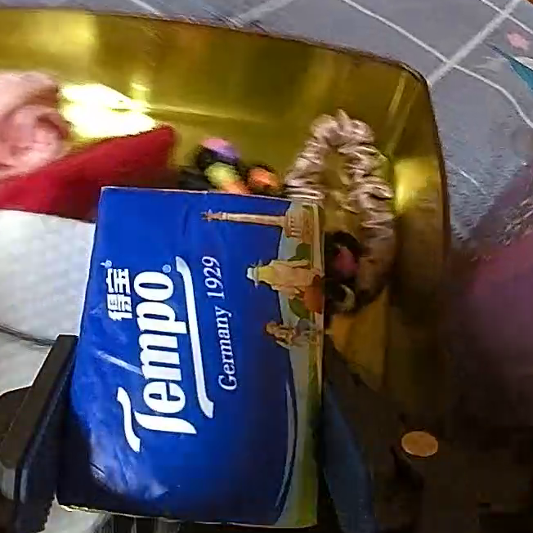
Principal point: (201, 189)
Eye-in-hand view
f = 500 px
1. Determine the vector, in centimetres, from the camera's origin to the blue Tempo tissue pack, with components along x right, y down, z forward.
(0.1, 3.4, 10.0)
